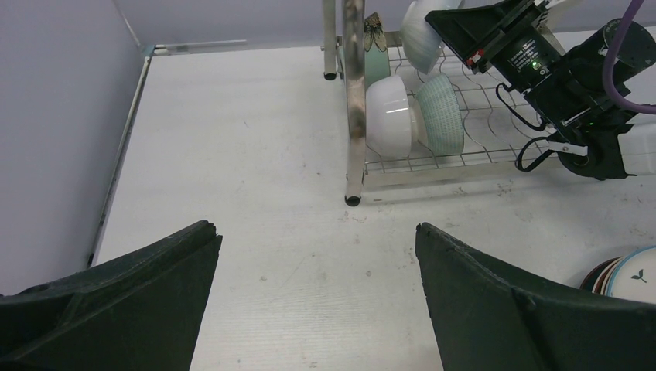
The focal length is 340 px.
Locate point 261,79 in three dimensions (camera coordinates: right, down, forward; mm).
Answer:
(-120, -204, 617)

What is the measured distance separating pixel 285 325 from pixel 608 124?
42.5 cm

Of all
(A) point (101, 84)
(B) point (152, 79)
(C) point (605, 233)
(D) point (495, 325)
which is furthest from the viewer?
(B) point (152, 79)

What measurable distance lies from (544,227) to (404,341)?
25.6 centimetres

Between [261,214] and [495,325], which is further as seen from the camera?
[261,214]

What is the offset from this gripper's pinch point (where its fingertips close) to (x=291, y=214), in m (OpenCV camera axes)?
(-0.045, 0.019, 0.329)

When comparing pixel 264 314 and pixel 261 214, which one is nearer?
pixel 264 314

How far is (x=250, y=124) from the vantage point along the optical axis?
0.563m

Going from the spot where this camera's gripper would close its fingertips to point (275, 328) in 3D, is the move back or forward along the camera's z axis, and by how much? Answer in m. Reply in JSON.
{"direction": "forward", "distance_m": 0.253}

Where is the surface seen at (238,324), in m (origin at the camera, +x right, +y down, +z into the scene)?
(-0.106, 0.164, 0.406)

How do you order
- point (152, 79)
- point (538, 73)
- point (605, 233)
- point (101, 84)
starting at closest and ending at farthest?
point (538, 73) < point (605, 233) < point (101, 84) < point (152, 79)

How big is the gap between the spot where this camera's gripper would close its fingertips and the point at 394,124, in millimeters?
287

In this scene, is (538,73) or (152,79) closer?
(538,73)

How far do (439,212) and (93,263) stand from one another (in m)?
0.486

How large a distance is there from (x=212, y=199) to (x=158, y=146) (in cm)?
14.3

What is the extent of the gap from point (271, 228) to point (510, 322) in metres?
0.415

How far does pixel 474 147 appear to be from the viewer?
53.3 centimetres

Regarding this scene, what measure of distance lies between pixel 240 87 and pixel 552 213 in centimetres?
54.2

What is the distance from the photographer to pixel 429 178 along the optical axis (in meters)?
0.480

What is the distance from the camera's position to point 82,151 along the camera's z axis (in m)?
0.495

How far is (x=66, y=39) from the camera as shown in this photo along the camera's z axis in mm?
474

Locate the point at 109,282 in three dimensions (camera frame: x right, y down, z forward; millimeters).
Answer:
(-52, 22, 80)

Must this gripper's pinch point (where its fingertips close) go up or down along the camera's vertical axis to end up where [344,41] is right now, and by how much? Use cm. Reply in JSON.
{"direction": "up", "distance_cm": 15.7}

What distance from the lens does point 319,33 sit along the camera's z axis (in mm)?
693

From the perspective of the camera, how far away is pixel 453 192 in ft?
1.614

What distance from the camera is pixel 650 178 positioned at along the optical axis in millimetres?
498

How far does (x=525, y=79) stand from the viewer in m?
0.388
